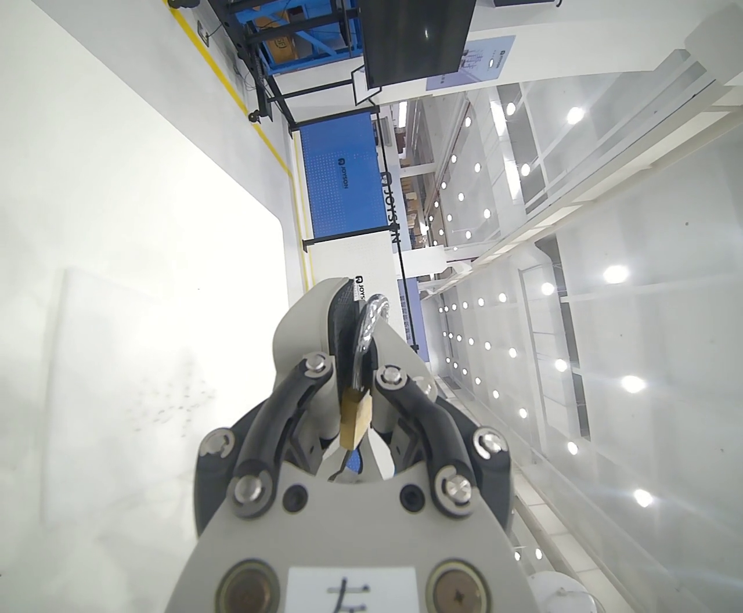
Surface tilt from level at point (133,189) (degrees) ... 0
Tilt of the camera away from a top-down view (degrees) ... 86
